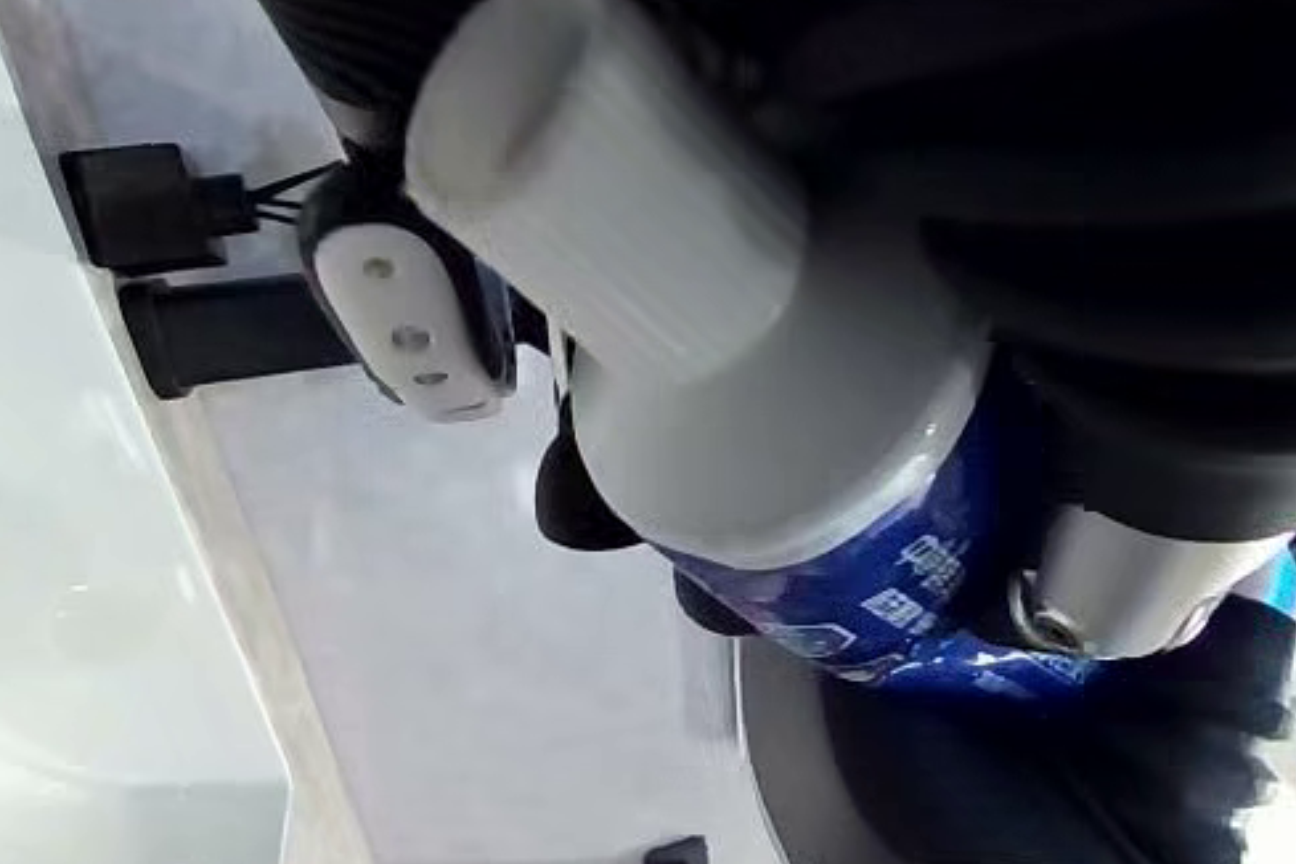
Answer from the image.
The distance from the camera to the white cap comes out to two inches.
